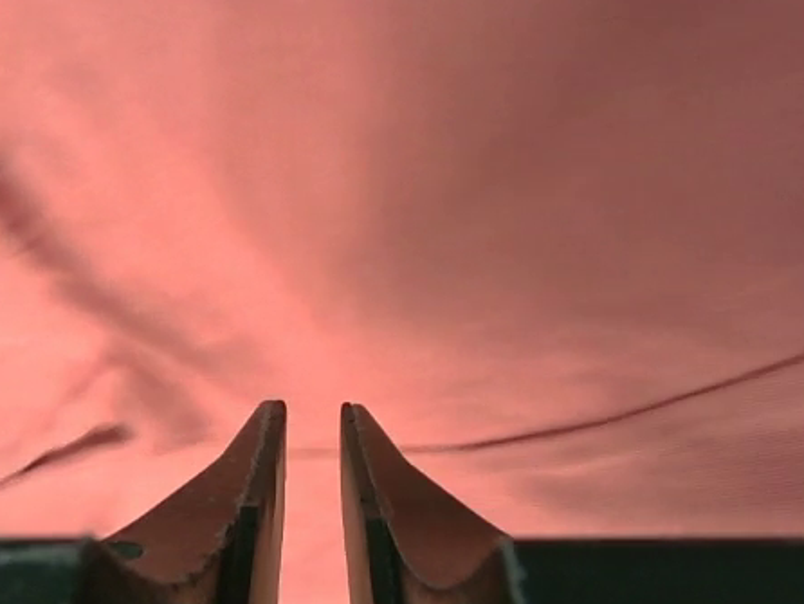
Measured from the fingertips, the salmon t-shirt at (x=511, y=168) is 6.6 cm away.
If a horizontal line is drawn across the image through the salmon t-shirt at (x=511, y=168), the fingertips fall below it.
